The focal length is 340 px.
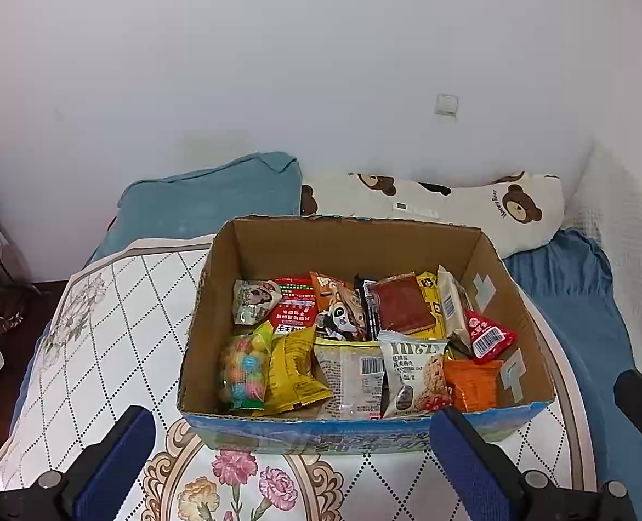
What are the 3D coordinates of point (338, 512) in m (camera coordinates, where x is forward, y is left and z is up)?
(0.248, -0.022, -0.230)

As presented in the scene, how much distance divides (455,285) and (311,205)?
737mm

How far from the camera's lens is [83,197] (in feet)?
3.81

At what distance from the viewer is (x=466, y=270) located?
437 mm

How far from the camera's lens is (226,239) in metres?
0.38

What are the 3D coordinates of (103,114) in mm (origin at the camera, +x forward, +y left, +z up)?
(949, 753, 560)

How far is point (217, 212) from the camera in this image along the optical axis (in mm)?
1052

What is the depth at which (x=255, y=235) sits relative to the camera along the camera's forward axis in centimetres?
39.4

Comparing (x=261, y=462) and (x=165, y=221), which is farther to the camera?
(x=165, y=221)

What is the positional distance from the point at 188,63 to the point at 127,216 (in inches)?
22.71

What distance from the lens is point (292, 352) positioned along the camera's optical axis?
1.021 feet

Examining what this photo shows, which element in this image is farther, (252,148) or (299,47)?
(252,148)

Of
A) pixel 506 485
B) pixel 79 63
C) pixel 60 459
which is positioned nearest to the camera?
pixel 506 485

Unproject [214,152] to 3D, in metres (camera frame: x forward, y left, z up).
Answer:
(1.109, 0.366, 0.393)

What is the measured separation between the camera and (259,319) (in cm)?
38.0

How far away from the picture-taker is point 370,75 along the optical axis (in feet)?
3.09

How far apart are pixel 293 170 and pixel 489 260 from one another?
2.776 ft

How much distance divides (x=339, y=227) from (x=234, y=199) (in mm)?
757

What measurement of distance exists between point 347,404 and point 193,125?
3.481ft

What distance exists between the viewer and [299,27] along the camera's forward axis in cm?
83.3

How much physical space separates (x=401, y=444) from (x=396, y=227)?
0.790ft

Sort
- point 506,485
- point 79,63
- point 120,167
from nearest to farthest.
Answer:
point 506,485 → point 79,63 → point 120,167
